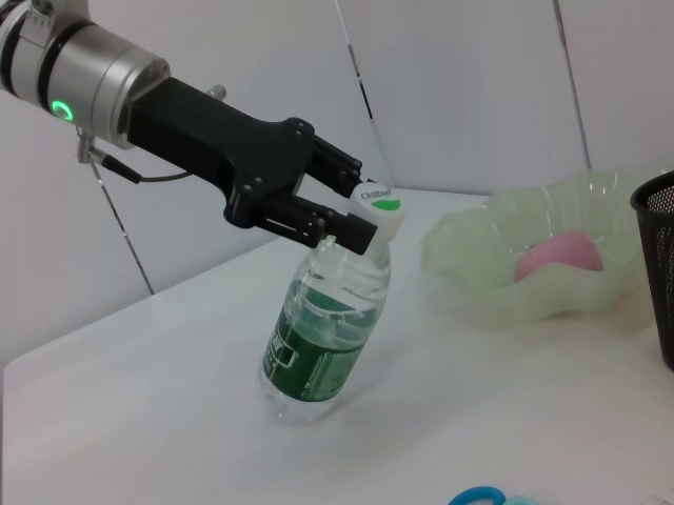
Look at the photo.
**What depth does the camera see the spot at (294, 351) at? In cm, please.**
Looks like 38.5 centimeters.

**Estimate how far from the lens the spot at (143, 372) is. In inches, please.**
The depth is 24.6 inches.

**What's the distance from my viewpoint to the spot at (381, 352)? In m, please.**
Depth: 0.508 meters.

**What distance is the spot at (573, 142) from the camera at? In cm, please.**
65.8 centimeters.

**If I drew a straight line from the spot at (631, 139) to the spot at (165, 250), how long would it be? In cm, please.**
About 60.1 centimeters, straight-line.

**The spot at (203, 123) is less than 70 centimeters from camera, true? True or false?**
true

